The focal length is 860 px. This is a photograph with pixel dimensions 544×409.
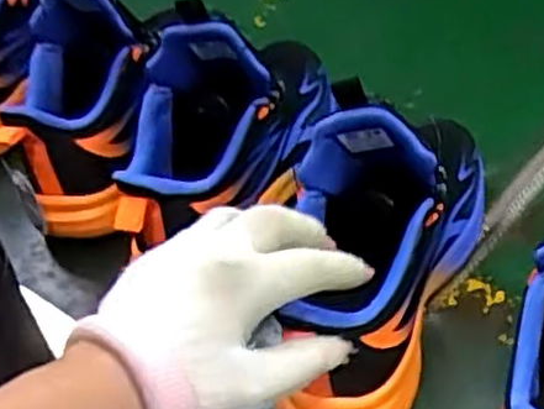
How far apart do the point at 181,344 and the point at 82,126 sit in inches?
12.43

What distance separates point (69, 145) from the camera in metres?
0.61

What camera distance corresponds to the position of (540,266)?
432mm

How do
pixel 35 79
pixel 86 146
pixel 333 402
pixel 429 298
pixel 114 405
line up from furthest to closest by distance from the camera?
pixel 35 79
pixel 86 146
pixel 429 298
pixel 333 402
pixel 114 405

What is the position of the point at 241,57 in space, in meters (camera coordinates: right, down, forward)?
(-0.019, -0.095, 0.572)

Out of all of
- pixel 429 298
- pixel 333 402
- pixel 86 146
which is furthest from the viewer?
pixel 86 146

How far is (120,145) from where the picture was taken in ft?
2.09

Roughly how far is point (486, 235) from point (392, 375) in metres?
0.17

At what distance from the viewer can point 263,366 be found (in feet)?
1.19

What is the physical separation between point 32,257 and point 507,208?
0.36m

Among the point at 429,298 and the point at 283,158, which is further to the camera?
the point at 283,158

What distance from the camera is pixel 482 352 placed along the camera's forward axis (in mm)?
537

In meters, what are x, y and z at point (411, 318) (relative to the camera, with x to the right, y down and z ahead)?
(0.081, 0.066, 0.491)

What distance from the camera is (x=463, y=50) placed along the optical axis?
3.306ft

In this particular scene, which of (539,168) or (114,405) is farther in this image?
(539,168)

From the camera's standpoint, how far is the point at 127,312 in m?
0.36

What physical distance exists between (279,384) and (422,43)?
0.75 meters

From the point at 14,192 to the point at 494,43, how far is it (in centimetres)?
65.6

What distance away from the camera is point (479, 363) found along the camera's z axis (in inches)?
20.94

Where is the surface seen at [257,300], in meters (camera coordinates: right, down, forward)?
(-0.006, 0.041, 0.364)

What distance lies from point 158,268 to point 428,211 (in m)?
0.17

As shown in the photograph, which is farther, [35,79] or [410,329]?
[35,79]

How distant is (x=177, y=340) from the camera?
343 millimetres
